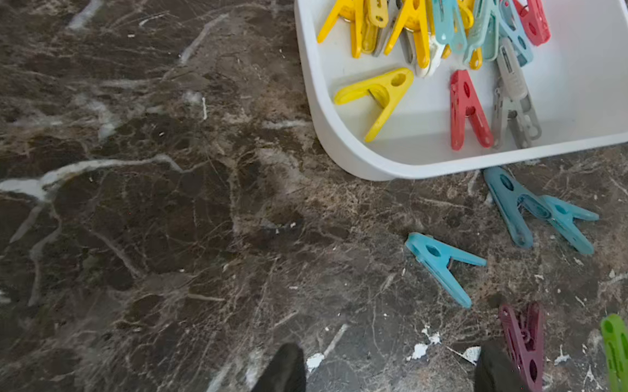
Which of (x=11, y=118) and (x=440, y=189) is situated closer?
(x=11, y=118)

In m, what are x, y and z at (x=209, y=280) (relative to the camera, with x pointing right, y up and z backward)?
(-0.050, -0.040, -0.209)

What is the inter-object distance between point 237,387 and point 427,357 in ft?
0.352

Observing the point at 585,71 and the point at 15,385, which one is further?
the point at 585,71

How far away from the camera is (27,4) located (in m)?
0.213

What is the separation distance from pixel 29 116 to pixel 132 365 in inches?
4.83

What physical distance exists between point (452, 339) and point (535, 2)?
0.251 metres

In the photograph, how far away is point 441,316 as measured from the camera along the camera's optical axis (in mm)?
228

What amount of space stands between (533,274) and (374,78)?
17.3 centimetres

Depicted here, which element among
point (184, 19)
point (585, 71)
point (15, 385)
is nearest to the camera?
point (15, 385)

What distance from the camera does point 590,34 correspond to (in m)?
0.245

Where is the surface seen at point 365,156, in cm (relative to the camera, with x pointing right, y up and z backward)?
(2.4, 1.7, -16.4)

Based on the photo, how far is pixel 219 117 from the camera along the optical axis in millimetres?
222

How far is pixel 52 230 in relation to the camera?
20.1 cm

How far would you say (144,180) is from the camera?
0.211 m

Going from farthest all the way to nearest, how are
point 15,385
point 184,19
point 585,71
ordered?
point 585,71 → point 184,19 → point 15,385

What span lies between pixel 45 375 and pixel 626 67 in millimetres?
377

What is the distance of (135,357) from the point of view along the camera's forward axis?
0.200 meters

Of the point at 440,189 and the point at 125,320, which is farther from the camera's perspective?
the point at 440,189

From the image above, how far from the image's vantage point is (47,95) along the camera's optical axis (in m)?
0.209

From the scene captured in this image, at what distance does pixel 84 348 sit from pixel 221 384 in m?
0.062

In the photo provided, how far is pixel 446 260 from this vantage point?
22.2 cm

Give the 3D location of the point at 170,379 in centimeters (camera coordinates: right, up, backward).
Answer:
(-6.4, -8.0, -20.0)
